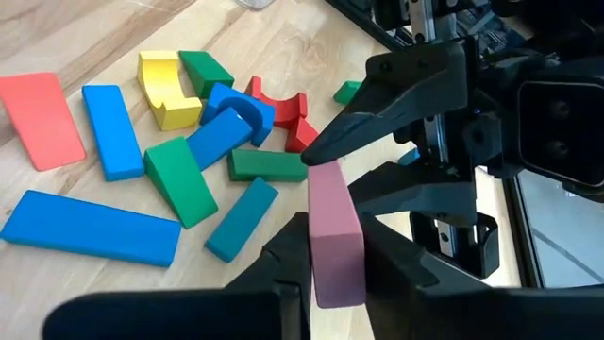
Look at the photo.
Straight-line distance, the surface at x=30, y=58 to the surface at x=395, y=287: 29.9 cm.
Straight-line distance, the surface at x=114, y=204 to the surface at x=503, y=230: 49.0 cm.
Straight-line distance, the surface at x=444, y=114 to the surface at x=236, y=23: 29.6 cm.
